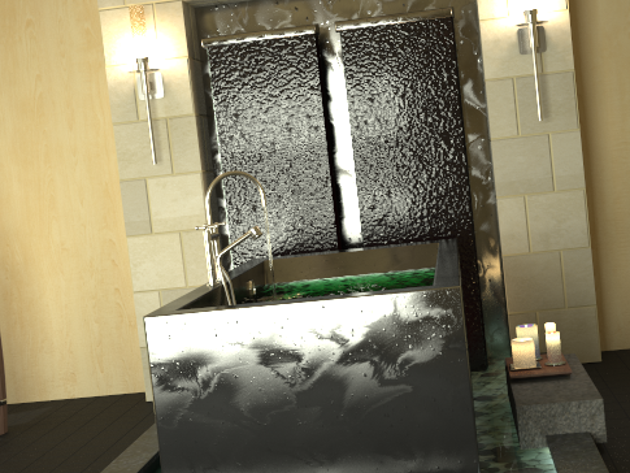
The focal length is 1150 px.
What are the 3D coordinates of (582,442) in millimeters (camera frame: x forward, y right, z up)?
(4193, 979, -753)

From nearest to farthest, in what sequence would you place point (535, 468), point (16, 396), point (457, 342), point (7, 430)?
point (457, 342), point (535, 468), point (7, 430), point (16, 396)

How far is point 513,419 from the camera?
4837 mm

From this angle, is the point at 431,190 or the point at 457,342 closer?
the point at 457,342

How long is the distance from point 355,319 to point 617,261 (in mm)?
2982

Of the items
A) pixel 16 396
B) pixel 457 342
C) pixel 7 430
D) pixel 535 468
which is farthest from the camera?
pixel 16 396

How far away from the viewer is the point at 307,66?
6153mm

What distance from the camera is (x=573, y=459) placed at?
3983mm

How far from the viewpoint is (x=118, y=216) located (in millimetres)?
6650

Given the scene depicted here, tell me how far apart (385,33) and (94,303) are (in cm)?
229

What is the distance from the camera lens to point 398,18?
6069 mm

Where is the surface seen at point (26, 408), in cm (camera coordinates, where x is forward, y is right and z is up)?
(659, -165, -98)

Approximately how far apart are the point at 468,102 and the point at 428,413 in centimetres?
293

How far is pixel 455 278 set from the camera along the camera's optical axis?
3972 millimetres

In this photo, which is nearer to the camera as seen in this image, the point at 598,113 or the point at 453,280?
the point at 453,280

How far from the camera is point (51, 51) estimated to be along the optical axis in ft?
21.7

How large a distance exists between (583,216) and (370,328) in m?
2.59

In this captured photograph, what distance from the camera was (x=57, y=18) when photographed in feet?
21.7

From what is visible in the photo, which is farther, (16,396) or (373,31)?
(16,396)

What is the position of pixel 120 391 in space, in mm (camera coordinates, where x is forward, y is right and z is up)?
(6724, -1136, -906)

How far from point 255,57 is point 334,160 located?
736 mm

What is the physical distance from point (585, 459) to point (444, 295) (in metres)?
0.80

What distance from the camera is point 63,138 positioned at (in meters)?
6.66
